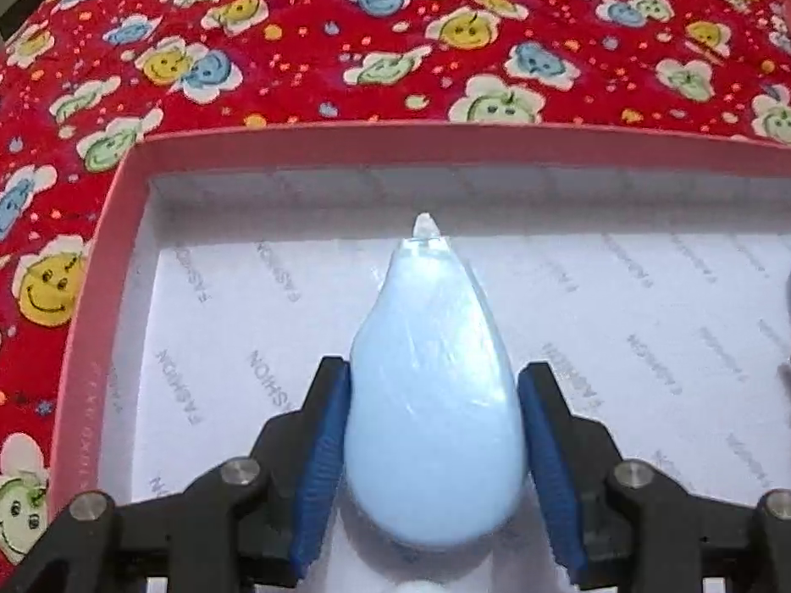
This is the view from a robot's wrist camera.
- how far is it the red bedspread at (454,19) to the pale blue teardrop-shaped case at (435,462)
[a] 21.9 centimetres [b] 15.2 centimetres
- a
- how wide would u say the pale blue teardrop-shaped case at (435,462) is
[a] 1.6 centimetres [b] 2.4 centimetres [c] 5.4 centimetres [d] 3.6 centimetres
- d
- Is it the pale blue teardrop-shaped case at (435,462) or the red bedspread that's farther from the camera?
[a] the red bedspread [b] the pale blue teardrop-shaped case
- a
